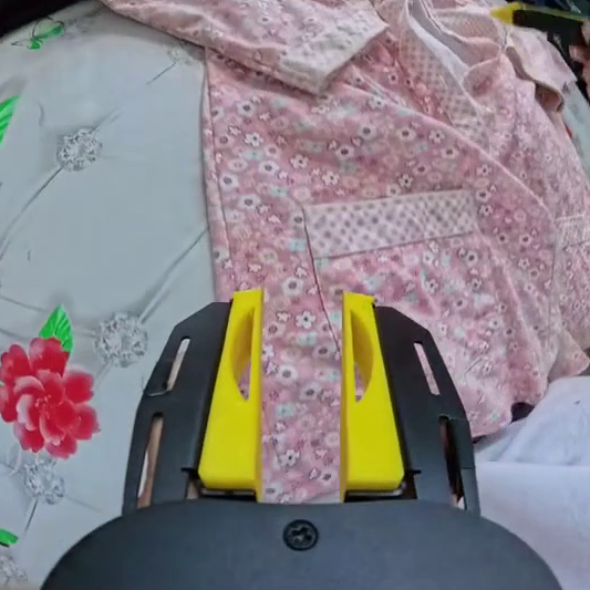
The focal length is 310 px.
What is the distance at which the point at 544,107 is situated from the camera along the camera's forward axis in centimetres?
35.0

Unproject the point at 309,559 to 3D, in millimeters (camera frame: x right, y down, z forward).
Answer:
(2, 46, 42)

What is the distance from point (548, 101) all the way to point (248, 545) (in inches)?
25.29

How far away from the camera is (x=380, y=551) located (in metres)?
0.042

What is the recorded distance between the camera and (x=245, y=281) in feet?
0.834

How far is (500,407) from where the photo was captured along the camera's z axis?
26.5 cm

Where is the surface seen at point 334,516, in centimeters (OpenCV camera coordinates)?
(0.7, 4.1, 4.9)

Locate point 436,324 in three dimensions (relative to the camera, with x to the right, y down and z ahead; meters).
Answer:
(0.130, 0.028, 0.268)

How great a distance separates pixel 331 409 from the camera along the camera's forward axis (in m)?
0.259

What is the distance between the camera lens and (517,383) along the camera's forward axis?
274 millimetres

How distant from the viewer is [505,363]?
0.286m

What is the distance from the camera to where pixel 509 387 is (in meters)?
0.275

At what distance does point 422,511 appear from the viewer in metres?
0.048
